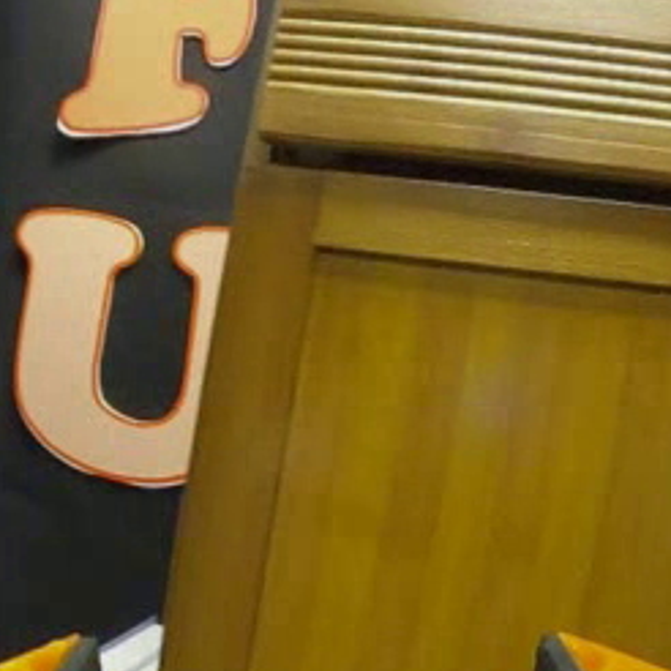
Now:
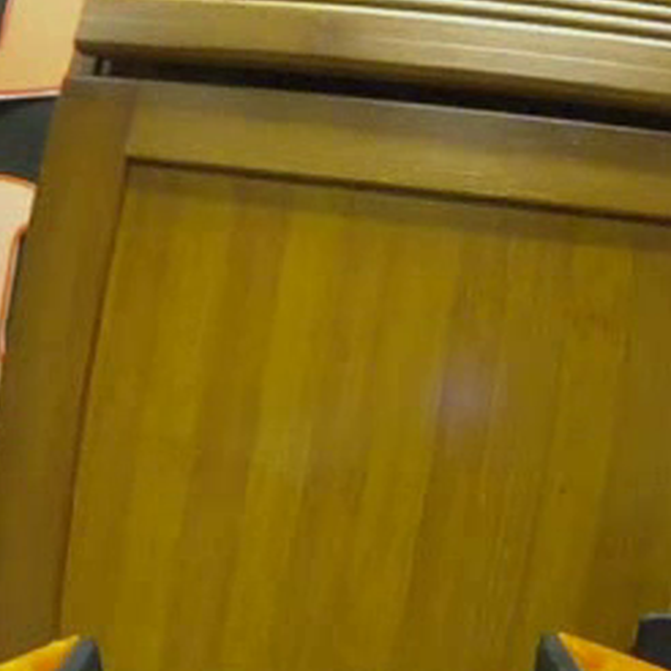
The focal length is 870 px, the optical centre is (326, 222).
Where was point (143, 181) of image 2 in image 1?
[332, 268]
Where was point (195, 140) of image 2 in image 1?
[381, 230]
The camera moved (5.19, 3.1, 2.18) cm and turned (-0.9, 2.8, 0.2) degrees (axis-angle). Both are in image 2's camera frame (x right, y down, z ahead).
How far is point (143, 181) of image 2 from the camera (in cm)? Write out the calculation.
Match in image 1: (332, 268)
Lens distortion: small
Without the rotation = (332, 268) rotated by (0.9, -2.8, -0.2) degrees = (290, 254)
Disparity in x = 290 - 143 = 147 px
Pixels from centre = 290 - 326 = -36 px
Depth = (focal length · move right - pixels from centre · move ahead) / disparity = (870 · 5.19 - (-36) · 2.18) / 147 = (4515.3 - (-78.48)) / 147 = 4593.78 / 147 = 31.3 cm
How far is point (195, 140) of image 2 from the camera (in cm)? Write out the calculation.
Match in image 1: (381, 230)
Lens distortion: too large to triangulate
Depth by eye ≈ 31.0 cm
